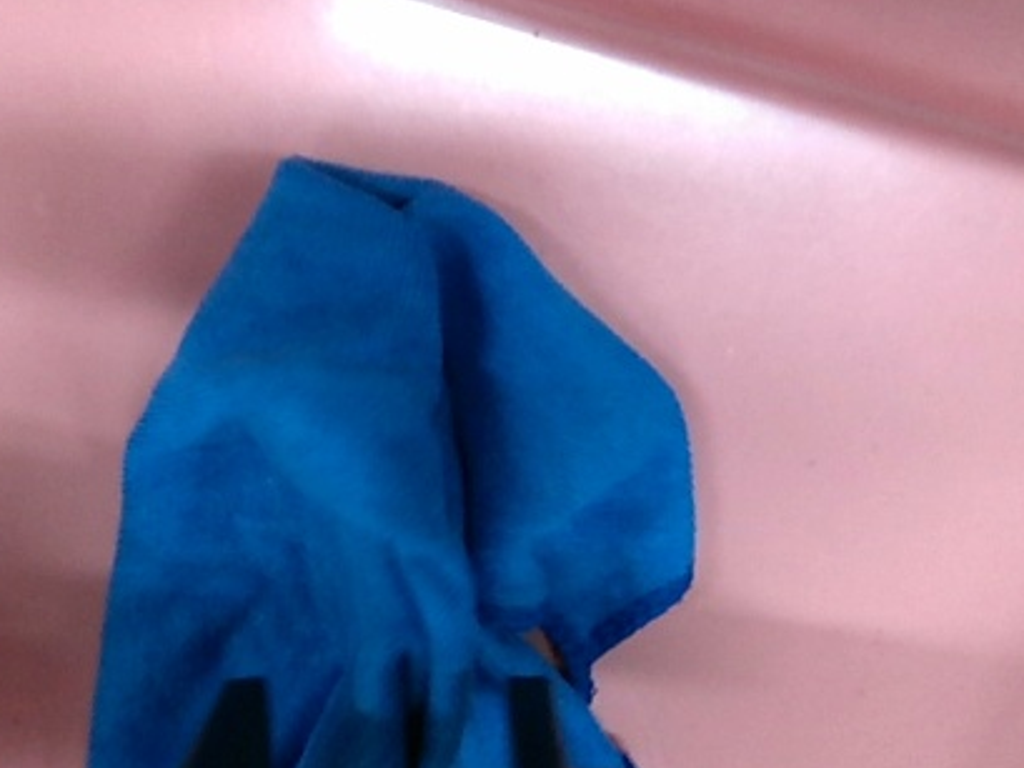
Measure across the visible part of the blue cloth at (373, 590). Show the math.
Physical size ≈ 9.5 cm
Edges: (124, 505), (591, 665)
Size in the image = √((591 − 124)² + (665 − 505)²) = 494 px
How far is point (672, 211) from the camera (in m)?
0.17
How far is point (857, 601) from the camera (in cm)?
19.4
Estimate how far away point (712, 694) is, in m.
0.20
